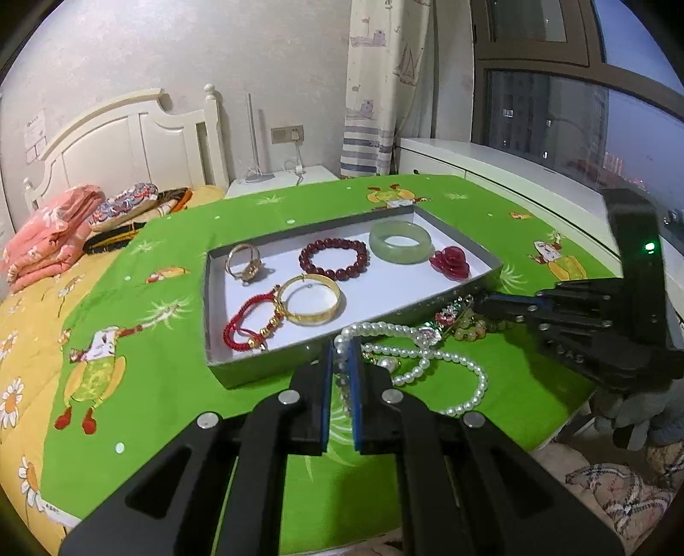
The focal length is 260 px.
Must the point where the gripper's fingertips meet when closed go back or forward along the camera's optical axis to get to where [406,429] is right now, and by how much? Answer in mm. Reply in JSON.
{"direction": "back", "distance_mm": 65}

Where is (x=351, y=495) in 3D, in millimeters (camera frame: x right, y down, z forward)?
(6, 125, 117)

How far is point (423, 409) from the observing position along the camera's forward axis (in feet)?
0.24

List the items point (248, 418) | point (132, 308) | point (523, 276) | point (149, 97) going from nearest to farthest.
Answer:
point (248, 418)
point (132, 308)
point (523, 276)
point (149, 97)

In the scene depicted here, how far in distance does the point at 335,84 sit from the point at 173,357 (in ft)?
4.79

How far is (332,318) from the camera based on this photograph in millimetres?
233

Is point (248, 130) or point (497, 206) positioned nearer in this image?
point (497, 206)

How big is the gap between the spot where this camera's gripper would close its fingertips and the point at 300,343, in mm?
53

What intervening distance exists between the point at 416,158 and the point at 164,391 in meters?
0.95

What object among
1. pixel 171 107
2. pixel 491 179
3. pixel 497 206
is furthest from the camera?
pixel 171 107

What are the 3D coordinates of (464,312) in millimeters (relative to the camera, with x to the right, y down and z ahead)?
(109, 27, 216)

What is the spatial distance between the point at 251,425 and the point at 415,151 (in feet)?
3.17

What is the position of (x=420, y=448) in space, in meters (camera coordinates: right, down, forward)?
(0.021, 0.044, 0.057)

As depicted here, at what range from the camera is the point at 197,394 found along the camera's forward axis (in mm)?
171

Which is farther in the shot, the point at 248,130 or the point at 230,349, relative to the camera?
the point at 248,130

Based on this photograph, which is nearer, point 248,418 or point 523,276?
point 248,418

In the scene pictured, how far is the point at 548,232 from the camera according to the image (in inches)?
14.83

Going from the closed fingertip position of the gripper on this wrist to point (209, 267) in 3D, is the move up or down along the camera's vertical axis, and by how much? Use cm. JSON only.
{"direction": "up", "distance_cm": 5.1}

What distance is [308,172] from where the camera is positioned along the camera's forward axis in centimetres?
125.9

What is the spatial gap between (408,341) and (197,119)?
1397mm

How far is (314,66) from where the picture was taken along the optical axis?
3.387 feet

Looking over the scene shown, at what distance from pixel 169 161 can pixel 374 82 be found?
1082 mm

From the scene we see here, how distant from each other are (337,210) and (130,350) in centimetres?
36.9

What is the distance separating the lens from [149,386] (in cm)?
17.0

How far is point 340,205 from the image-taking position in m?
0.46

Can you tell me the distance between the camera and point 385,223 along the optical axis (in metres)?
0.34

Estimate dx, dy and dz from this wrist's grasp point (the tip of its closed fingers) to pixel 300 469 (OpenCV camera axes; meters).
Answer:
(-0.025, 0.081, 0.001)
